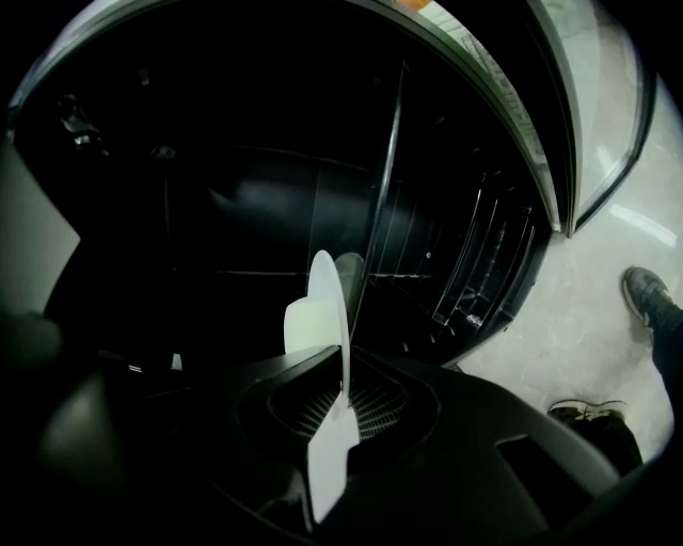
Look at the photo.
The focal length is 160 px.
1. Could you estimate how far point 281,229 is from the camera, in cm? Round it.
34
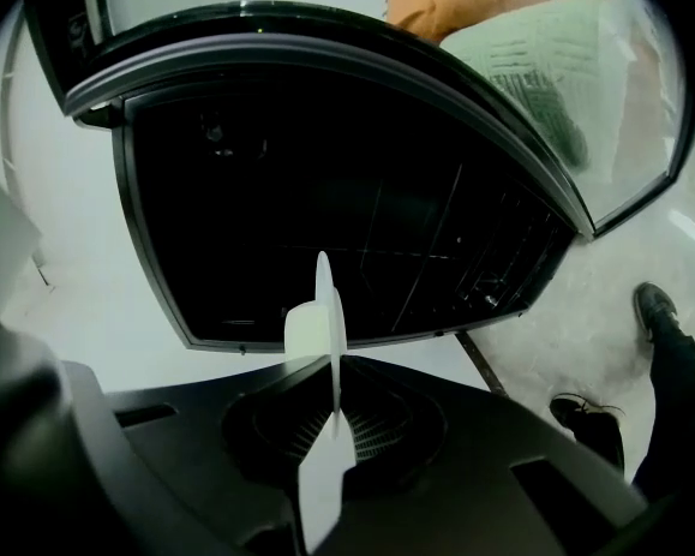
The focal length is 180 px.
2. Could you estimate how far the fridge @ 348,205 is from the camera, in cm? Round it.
42
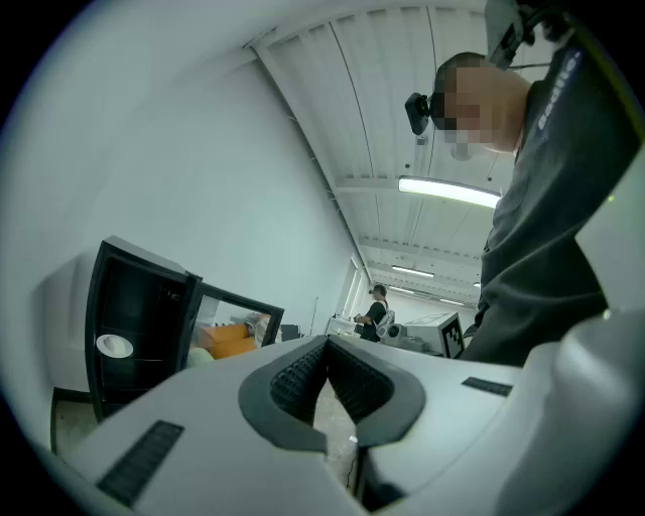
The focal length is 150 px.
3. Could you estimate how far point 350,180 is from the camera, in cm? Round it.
222
